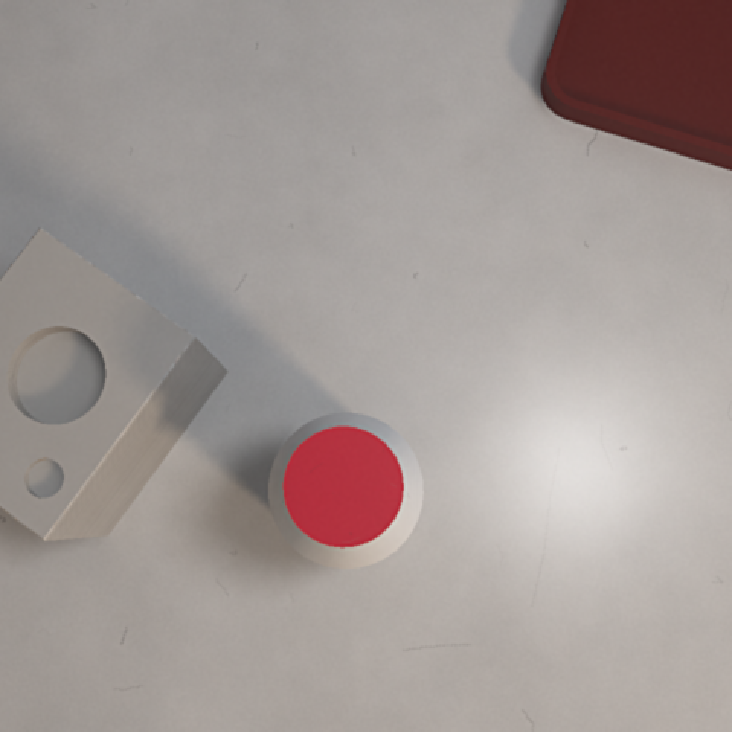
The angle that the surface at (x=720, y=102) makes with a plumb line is 90°.
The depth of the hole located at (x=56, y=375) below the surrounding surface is 8 mm.
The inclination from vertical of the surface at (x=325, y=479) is 90°.
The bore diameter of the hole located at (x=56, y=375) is 29 mm.
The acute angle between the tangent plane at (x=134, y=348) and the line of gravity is 90°.
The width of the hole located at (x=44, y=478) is 11 mm.
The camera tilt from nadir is 9°.
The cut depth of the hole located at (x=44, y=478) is 3 mm.
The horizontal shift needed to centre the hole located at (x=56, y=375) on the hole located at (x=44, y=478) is 30 mm.
